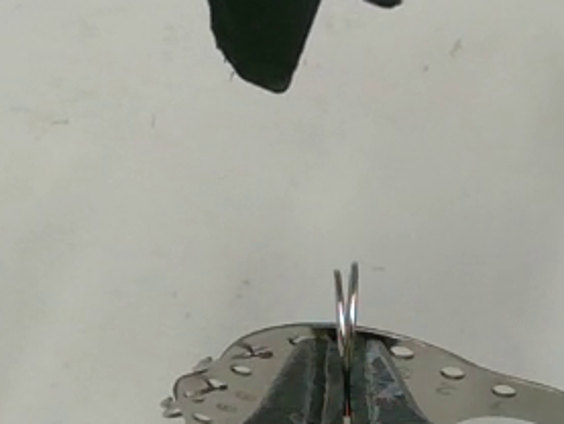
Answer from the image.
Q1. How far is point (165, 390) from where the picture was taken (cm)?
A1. That's 43.3 centimetres.

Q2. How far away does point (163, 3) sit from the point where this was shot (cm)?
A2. 65.9 centimetres.

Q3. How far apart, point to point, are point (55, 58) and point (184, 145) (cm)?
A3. It comes to 15.4 centimetres.

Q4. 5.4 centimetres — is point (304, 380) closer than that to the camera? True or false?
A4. False.

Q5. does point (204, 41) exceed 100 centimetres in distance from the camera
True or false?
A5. False.

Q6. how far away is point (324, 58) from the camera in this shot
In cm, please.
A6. The camera is 57.1 centimetres from point (324, 58).

